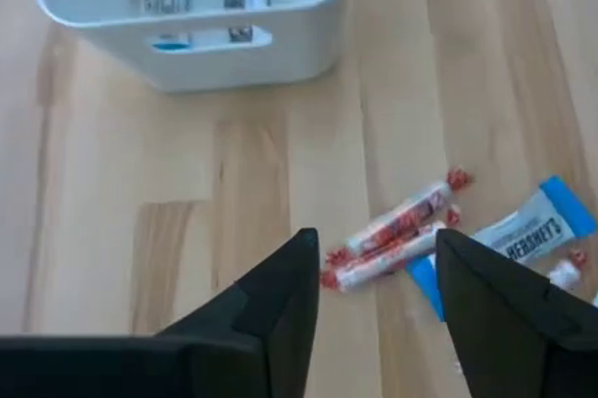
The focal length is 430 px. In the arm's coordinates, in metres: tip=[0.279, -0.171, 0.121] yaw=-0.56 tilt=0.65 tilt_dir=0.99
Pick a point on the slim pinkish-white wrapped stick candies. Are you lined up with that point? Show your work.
Slim pinkish-white wrapped stick candies: at (392, 233)
Where the gripper would land, going straight down: (356, 275)
Gap right in the picture ~ 0.019 m
Gap up in the picture ~ 0.021 m
Picture right, in the arm's axes = (cos(yaw), sin(yaw)) = (cos(-0.56), sin(-0.56)) = (0.847, -0.531)
Picture up, in the arm's axes = (-sin(yaw), cos(yaw)) = (0.531, 0.847)
Move = gap right * picture right + gap up * picture up = 0.019 * (0.847, -0.531) + 0.021 * (0.531, 0.847) = (0.027, 0.008) m
Target = tip + move = (0.279, -0.171) + (0.027, 0.008) = (0.306, -0.163) m
Distance to move = sqrt(0.027**2 + 0.008**2) = 0.028 m
Lined up (within 0.02 m)? 0.028 >= 0.02, so no
